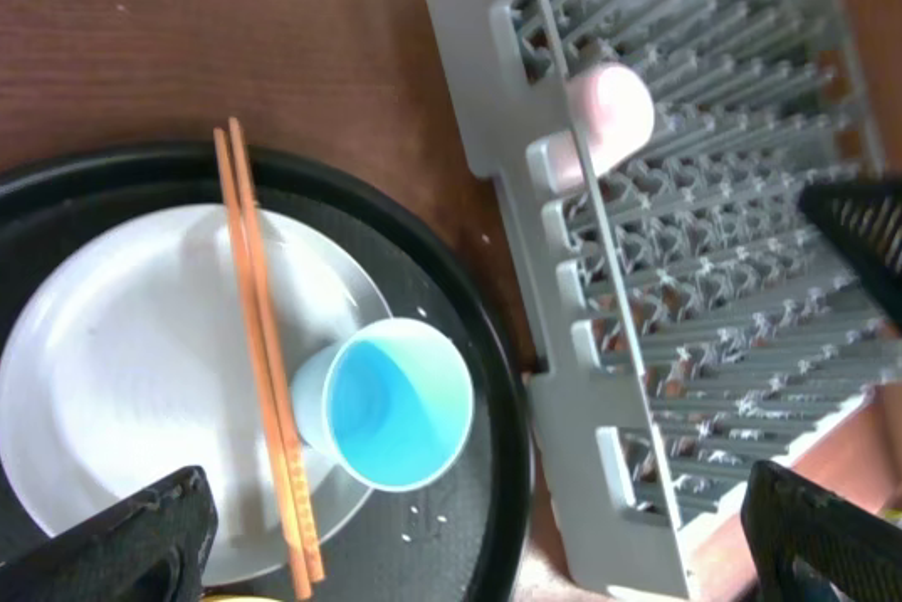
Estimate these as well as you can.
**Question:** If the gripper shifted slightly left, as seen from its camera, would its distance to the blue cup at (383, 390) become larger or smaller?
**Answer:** smaller

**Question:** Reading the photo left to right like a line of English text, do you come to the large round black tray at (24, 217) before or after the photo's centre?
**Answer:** before

